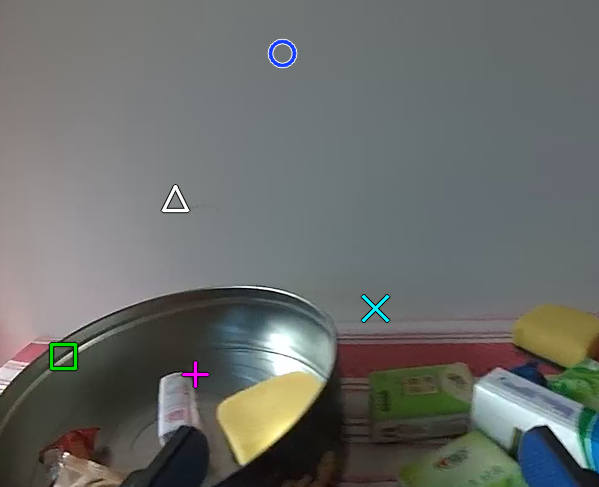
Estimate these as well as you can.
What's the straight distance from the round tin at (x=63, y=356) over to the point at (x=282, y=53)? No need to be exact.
approximately 32cm
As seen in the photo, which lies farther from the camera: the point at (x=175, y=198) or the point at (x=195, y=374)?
the point at (x=175, y=198)
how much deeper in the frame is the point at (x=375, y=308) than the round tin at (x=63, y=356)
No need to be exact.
approximately 8cm
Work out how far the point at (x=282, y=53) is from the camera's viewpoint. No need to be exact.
approximately 32cm
